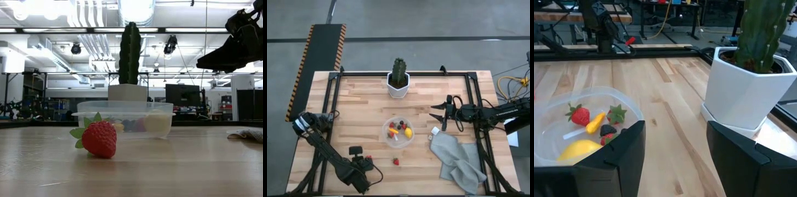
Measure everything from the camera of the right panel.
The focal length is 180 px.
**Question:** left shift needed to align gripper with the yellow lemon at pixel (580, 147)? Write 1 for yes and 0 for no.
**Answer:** 1

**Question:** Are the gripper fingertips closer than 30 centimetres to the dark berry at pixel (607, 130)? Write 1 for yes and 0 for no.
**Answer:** 1

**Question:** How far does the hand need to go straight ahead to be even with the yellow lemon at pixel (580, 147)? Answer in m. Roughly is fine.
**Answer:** 0.10

